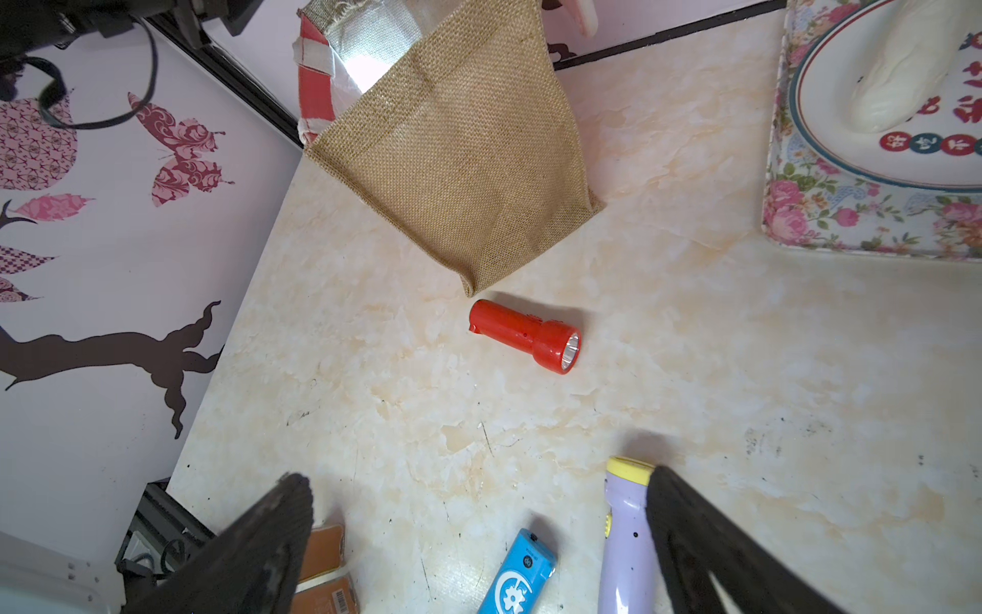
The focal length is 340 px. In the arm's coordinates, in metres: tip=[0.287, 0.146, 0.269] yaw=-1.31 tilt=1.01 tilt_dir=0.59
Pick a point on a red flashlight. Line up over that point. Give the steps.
Red flashlight: pixel (547, 340)
Going straight down, the gripper lands at: (609, 486)
Error right in the image ≈ -0.037 m
Error up in the image ≈ 0.117 m
Image right, in the arm's axes = (cos(yaw), sin(yaw)) = (cos(-1.31), sin(-1.31)) = (0.258, -0.966)
Image up, in the arm's axes = (-sin(yaw), cos(yaw)) = (0.966, 0.258)
Move = error right · image right + error up · image up = -0.037 · (0.258, -0.966) + 0.117 · (0.966, 0.258) = (0.103, 0.066) m
Target = tip + move = (0.287, 0.146) + (0.103, 0.066) = (0.390, 0.212) m
Distance to move = √(0.103² + 0.066²) = 0.122 m
Lined up before moving (within 0.02 m)? 0.122 ≥ 0.02, so no
